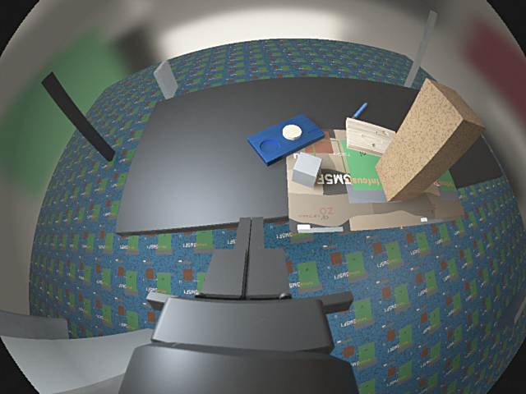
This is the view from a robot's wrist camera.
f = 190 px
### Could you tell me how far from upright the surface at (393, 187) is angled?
About 0°

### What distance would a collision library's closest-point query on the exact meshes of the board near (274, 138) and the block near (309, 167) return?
About 3.3 centimetres

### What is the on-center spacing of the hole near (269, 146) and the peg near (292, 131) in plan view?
About 6.9 centimetres

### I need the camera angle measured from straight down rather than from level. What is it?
About 27°

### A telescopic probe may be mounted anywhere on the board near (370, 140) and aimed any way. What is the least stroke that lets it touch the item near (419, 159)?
About 1.1 centimetres

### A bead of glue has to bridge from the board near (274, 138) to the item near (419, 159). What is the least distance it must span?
About 14.7 centimetres

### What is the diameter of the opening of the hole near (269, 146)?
About 4.6 centimetres

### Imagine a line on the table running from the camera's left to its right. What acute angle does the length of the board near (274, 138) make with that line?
About 31°

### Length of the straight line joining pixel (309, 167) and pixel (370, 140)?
About 21.9 centimetres

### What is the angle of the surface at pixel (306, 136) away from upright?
About 87°

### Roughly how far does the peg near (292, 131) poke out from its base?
About 0.9 centimetres

